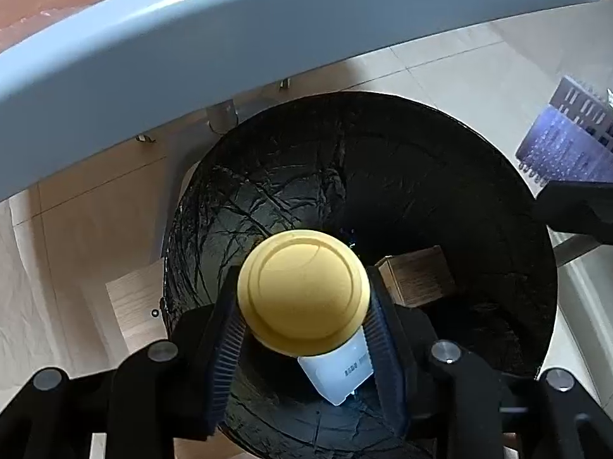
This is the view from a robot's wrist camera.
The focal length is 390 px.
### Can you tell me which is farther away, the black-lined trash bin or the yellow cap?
black-lined trash bin

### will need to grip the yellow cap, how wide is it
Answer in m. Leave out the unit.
0.034

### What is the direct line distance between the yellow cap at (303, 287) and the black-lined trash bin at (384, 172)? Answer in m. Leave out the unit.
0.217

